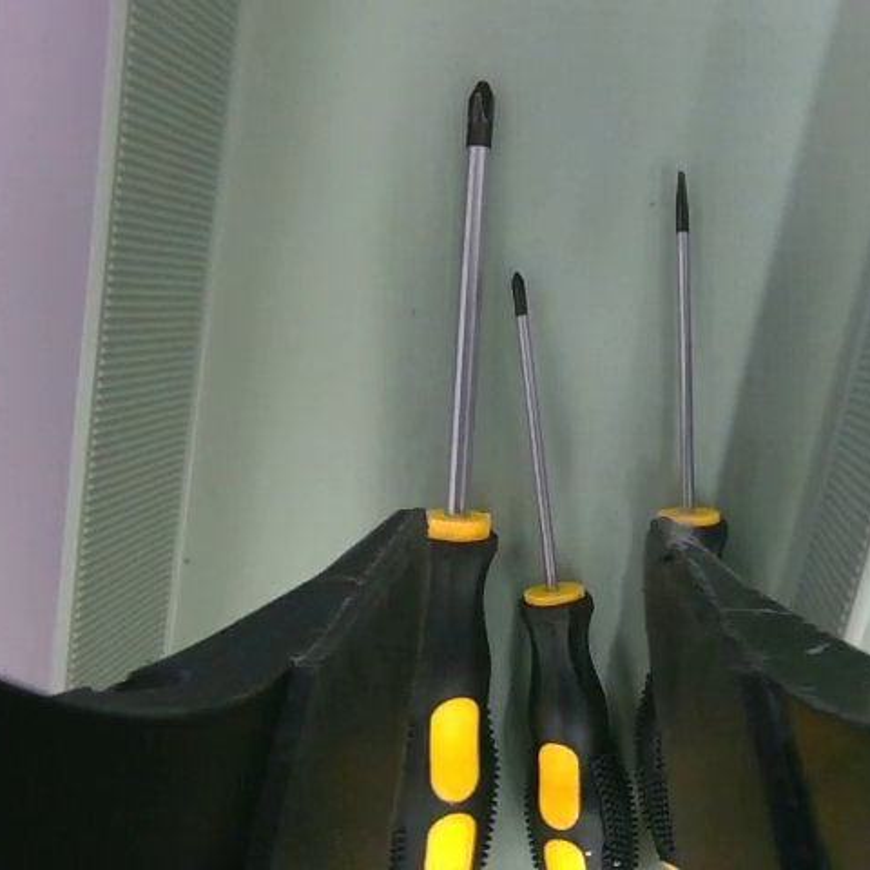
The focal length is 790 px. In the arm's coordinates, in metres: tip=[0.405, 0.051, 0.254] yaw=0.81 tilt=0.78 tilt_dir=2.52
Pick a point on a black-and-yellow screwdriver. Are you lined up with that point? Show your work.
Black-and-yellow screwdriver: at (450, 753)
Spot straight below the gripper: (552, 500)
Gap right in the picture ~ -0.021 m
Gap up in the picture ~ -0.056 m
Picture right, in the arm's axes = (cos(yaw), sin(yaw)) = (cos(0.81), sin(0.81)) = (0.689, 0.724)
Picture up, in the arm's axes = (-sin(yaw), cos(yaw)) = (-0.724, 0.689)
Move = gap right * picture right + gap up * picture up = -0.021 * (0.689, 0.724) + (-0.056) * (-0.724, 0.689) = (0.026, -0.054) m
Goal = tip + move = (0.405, 0.051) + (0.026, -0.054) = (0.431, -0.003) m
Distance to move = sqrt(0.026**2 + (-0.054)**2) = 0.060 m
Lined up (within 0.02 m)? 0.060 >= 0.02, so no
